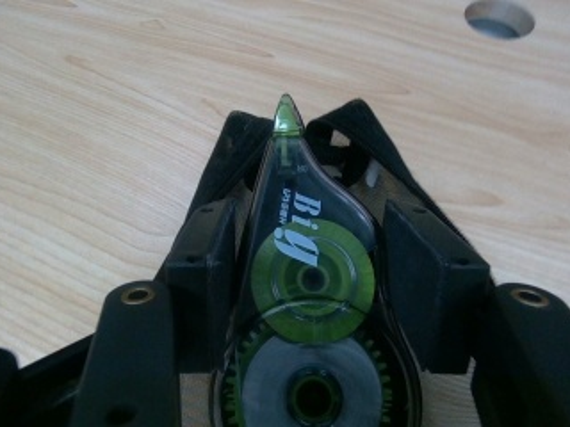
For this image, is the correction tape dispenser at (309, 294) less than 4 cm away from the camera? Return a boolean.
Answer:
false
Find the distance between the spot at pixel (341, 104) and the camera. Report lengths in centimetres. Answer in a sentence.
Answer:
Judging by eye, the spot at pixel (341, 104) is 25.3 cm from the camera.
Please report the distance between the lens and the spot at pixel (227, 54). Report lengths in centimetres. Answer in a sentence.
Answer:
The camera sees the spot at pixel (227, 54) at a depth of 27.9 cm.
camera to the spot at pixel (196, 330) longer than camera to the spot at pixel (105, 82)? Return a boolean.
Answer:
false
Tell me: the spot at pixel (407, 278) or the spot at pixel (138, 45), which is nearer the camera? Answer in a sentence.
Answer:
When the spot at pixel (407, 278) and the spot at pixel (138, 45) are compared by distance to the camera, the closer is the spot at pixel (407, 278).
